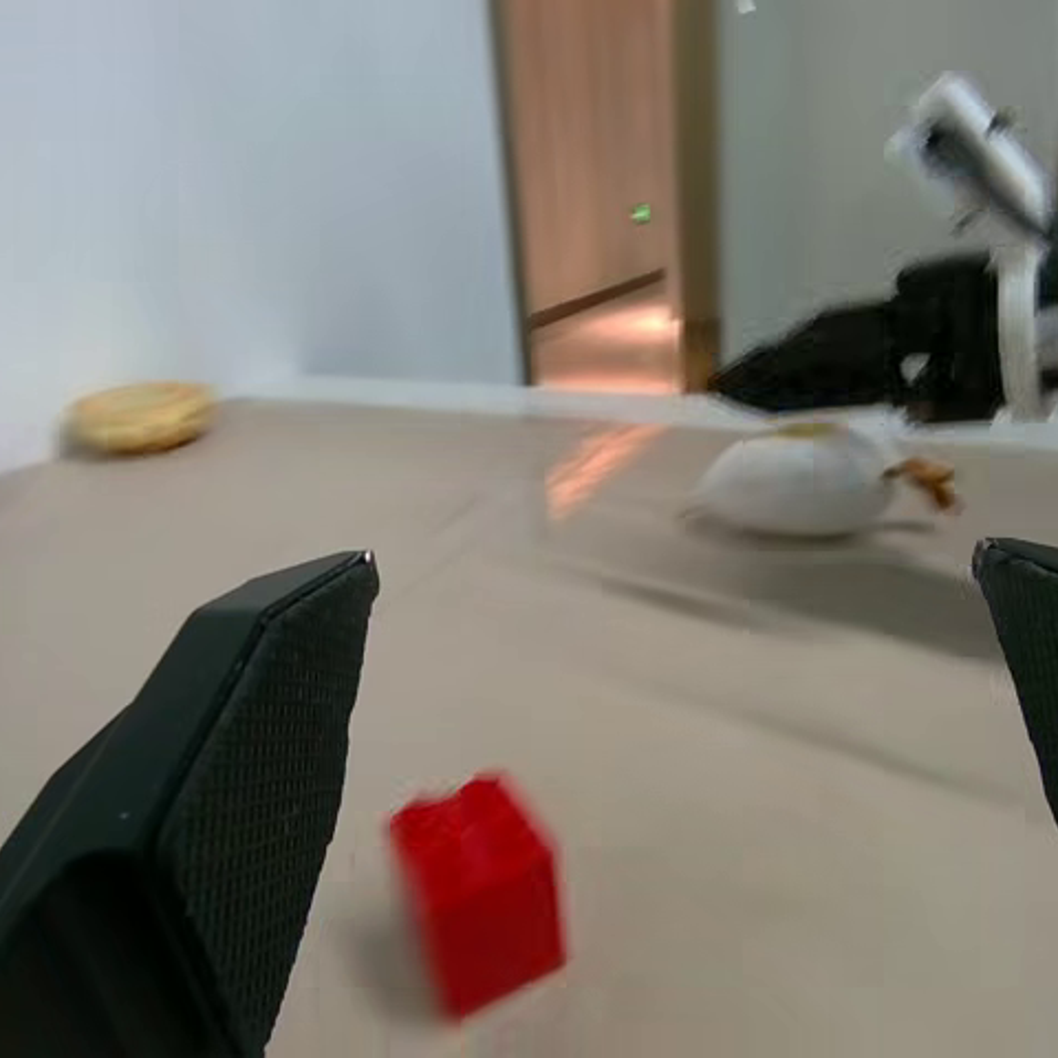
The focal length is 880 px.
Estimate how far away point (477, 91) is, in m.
1.007
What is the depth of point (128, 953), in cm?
5.8
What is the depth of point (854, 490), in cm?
37.8
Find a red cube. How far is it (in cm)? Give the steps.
Position in the image: (472, 854)
Opposite edges: (452, 795), (516, 988)
Apparent span = sqrt((516 - 452)^2 + (988 - 795)^2) = 203 px
Actual span: about 4.6 cm
Depth = focal length * actual span / apparent span = 880 * 4.6 / 203 = 19.9 cm
